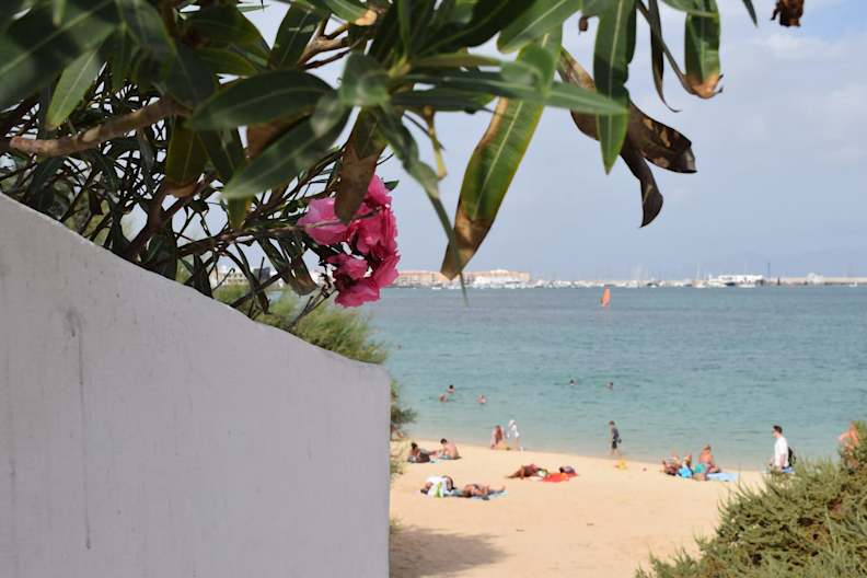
Input: How far away from the viewer does the spot at pixel (81, 435) sit?
A: 188.8 cm
B: 97.7 cm
C: 26.1 cm
D: 50.5 cm
Output: B: 97.7 cm
Input: How far away from the viewer does the green leaf at (497, 162) sit?
A: 94.0 cm
B: 425.0 cm
C: 199.9 cm
D: 903.8 cm
Output: A: 94.0 cm
Input: How far away from the viewer does the spot at pixel (68, 431) sit?
A: 97.4 cm
B: 47.7 cm
C: 23.3 cm
D: 198.8 cm
Output: A: 97.4 cm
Input: How far away from the viewer does the spot at pixel (14, 6) sit?
A: 91.7 cm
B: 49.0 cm
Output: A: 91.7 cm
Input: How far away from the viewer does the spot at pixel (403, 74) sit?
A: 91.4 cm
B: 50.5 cm
Output: A: 91.4 cm
